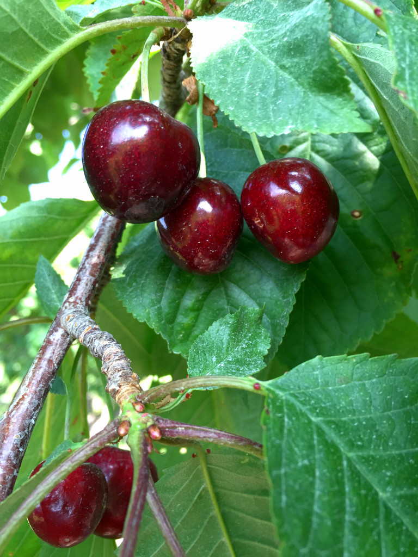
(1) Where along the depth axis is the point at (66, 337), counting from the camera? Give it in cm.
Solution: 17 cm
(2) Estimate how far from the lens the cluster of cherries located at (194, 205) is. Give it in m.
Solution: 0.17 m
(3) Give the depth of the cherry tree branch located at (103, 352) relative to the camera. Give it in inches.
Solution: 6 in
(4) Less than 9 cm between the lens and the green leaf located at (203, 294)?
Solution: nope
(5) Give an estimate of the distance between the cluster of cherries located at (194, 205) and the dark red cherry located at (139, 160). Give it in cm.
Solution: 2 cm
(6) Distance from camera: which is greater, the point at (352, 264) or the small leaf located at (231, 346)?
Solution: the point at (352, 264)
